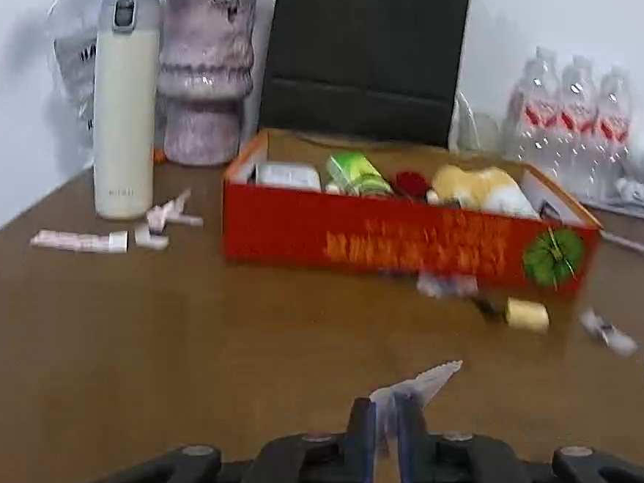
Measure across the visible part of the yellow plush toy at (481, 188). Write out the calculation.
Physical size ≈ 10.6 cm
Endpoints: (431, 181), (523, 194)
Size in pixels = √((523 - 431)² + (194 - 181)²) = 93 px
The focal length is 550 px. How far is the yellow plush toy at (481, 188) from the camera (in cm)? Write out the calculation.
Distance = focal length · physical size / size in pixels = 550 · 10.6 / 93 = 62.7 cm
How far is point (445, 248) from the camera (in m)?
0.457
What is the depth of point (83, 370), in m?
0.295
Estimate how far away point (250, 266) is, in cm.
45.1
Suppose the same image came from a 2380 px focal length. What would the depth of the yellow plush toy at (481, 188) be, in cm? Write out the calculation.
Distance = focal length · physical size / size in pixels = 2380 · 10.6 / 93 = 271.3 cm
